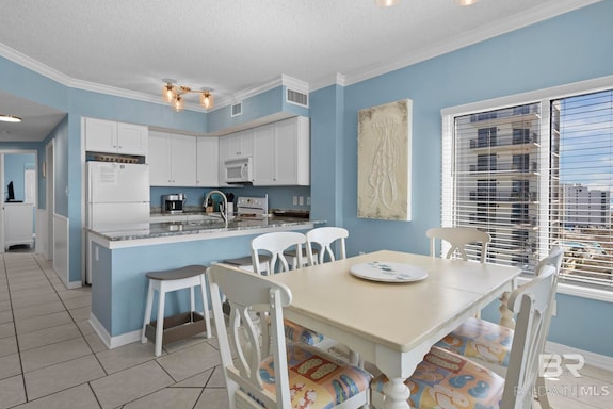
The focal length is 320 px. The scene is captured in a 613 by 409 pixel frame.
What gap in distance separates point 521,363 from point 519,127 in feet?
7.64

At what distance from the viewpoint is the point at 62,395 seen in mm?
1980

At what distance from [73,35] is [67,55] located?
1.84 ft

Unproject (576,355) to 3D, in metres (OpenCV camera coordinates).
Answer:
(1.95, 1.09, 2.39)

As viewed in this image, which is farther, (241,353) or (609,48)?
(609,48)

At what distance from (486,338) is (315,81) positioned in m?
3.30

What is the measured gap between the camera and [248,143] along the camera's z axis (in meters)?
4.82

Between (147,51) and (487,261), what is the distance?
148 inches

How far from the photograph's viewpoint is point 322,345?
241cm

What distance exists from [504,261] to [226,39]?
10.3 feet

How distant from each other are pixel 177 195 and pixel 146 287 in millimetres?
2833

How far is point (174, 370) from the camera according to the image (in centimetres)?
228

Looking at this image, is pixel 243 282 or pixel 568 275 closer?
pixel 243 282

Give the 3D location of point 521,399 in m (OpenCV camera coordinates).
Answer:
(0.70, 0.64, 1.08)

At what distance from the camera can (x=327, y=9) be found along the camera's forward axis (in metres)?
2.42

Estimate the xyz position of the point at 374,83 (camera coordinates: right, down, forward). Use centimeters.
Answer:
(76, -135, 357)

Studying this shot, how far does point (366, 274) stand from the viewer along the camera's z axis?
1.77 meters

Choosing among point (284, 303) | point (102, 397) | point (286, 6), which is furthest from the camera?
point (286, 6)

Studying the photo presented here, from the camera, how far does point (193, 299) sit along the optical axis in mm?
2905

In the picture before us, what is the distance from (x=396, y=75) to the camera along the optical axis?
133 inches

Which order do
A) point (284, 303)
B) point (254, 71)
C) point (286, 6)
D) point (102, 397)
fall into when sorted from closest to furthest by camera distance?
point (284, 303) < point (102, 397) < point (286, 6) < point (254, 71)

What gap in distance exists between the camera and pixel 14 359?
7.86ft

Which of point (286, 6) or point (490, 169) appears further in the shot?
point (490, 169)
